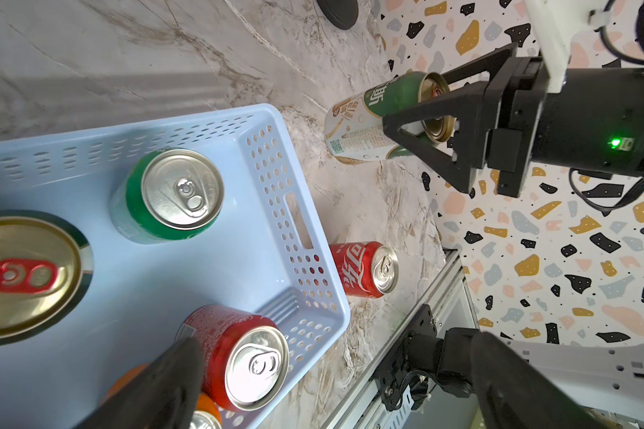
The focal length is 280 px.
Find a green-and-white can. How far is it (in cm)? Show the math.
Location: (164, 205)
Opposite edges: (159, 150), (172, 240)
Size in the image = √((172 - 159)² + (240 - 150)²) = 91 px
True size ≈ 5.9 cm
Distance = focal length × true size / size in the image = 280 × 5.9 / 91 = 18.2 cm
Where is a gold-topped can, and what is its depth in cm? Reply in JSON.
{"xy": [18, 262], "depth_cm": 13.8}
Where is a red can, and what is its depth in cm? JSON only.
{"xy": [366, 262], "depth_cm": 32.5}
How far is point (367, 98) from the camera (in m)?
0.239
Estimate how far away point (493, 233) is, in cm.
66.8
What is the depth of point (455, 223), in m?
0.720
